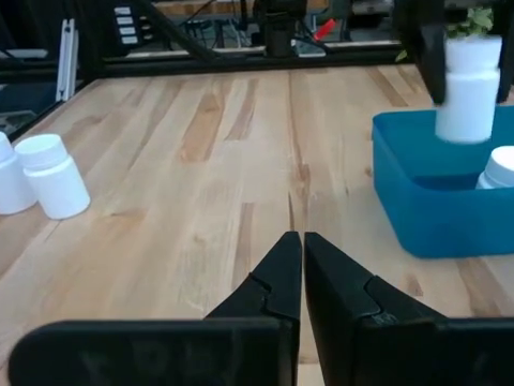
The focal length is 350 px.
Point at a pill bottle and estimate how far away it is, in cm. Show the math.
Position in the image: (464, 123)
Endpoints: (462, 142), (476, 36)
Apparent size = √((476 − 462)² + (142 − 36)²) = 107 px
Physical size ≈ 7.6 cm
Depth = focal length × physical size / apparent size = 350 × 7.6 / 107 = 24.9 cm
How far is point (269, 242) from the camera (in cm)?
28.8
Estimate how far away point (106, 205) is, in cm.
33.9
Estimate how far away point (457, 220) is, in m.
0.240
